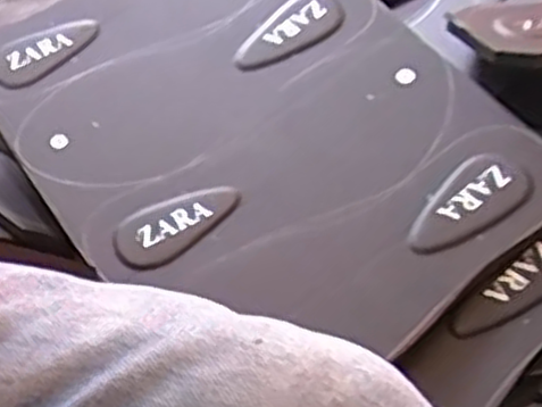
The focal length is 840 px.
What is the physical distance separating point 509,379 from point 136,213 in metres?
0.225

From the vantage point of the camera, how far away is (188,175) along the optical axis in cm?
52.3

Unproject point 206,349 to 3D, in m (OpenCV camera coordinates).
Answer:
(-0.021, 0.047, 0.269)

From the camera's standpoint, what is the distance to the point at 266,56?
0.574 meters

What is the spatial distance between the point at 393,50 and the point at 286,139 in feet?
0.299

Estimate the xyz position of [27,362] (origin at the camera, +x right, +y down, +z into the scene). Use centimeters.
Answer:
(-8.2, 5.4, 27.3)

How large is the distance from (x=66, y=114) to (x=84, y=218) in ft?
0.270

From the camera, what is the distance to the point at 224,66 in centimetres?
57.6

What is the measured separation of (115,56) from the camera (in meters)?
0.585

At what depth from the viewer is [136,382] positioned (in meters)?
0.264

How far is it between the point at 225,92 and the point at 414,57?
0.119 m

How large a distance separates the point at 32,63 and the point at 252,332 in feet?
1.160

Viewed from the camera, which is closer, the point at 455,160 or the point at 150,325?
the point at 150,325

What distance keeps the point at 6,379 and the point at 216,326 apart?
74 millimetres

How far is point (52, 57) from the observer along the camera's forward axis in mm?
567

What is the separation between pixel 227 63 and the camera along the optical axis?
0.577 m

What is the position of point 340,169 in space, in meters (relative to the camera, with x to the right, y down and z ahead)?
(0.038, -0.019, 0.524)

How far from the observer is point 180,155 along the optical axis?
532mm

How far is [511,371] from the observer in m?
0.475
